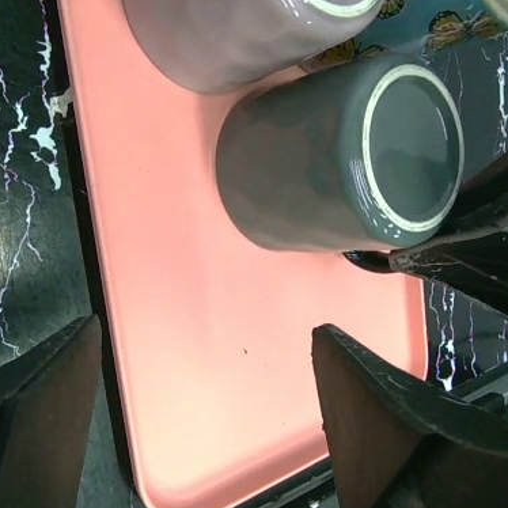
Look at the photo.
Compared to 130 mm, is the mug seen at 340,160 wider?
no
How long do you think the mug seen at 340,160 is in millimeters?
115
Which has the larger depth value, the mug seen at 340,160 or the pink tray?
pink tray
